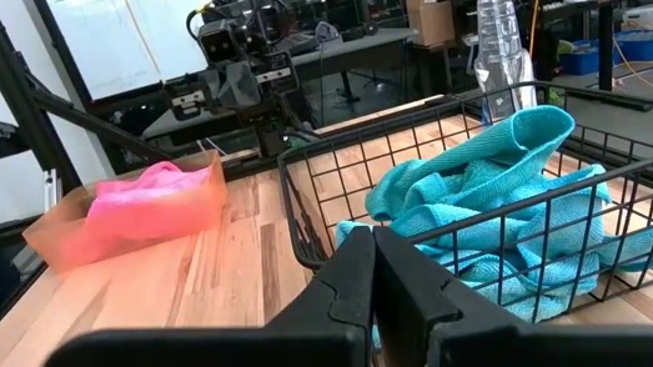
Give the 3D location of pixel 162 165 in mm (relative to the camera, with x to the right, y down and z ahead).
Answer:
(-265, -30, 663)

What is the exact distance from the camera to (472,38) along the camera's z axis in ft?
7.918

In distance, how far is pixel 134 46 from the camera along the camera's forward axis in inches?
132.75

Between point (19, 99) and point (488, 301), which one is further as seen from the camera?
point (19, 99)

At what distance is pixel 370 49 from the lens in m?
1.105

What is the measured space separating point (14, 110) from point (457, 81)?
2735 millimetres

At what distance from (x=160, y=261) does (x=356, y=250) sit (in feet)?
1.667

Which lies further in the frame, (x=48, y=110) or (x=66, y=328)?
(x=48, y=110)

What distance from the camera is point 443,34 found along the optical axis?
2.464 m

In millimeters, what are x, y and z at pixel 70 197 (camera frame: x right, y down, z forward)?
(-425, 24, 681)

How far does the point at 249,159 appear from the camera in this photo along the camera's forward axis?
0.808 metres

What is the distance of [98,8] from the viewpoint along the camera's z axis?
324.1 centimetres

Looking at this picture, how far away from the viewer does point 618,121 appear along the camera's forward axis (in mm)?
2608

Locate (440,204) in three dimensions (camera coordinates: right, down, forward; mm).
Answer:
(81, 15, 287)

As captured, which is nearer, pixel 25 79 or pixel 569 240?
pixel 569 240

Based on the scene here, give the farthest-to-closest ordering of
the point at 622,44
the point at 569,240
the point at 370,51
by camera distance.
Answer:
the point at 622,44
the point at 370,51
the point at 569,240

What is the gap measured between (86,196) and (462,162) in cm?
65.6

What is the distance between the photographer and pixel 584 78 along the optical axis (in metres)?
3.543

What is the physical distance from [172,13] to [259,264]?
3479 mm

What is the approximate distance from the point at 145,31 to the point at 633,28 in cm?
456.7

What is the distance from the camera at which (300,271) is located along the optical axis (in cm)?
43.5

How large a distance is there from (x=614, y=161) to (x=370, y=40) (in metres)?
0.842

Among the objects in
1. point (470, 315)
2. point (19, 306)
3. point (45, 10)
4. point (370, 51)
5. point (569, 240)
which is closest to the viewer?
point (470, 315)
